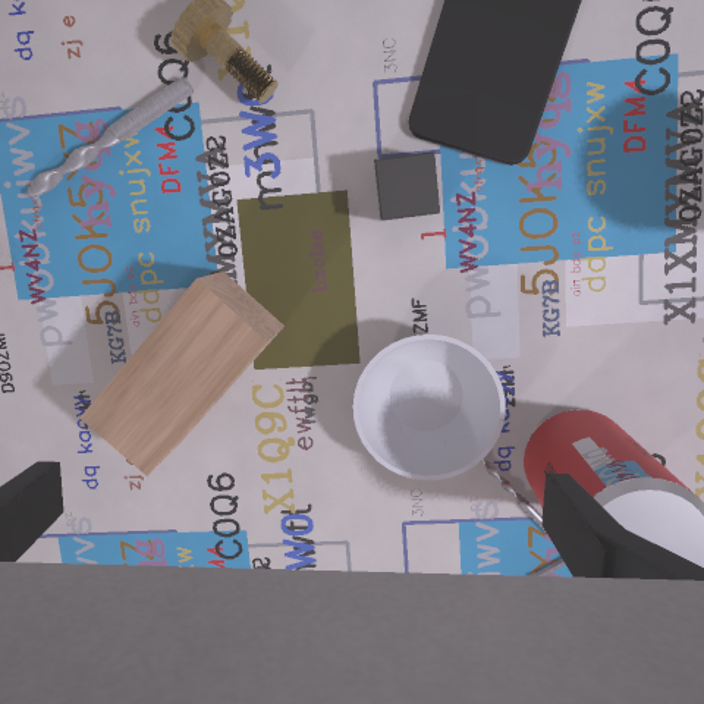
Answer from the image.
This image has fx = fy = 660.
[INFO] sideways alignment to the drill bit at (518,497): right 0.12 meters
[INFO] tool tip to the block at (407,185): 0.26 meters
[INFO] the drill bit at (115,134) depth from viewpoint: 0.40 meters
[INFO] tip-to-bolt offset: left 0.07 meters, then up 0.15 meters, then forward 0.26 meters
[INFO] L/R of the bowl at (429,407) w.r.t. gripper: right
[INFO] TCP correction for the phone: right 0.09 meters, then up 0.13 meters
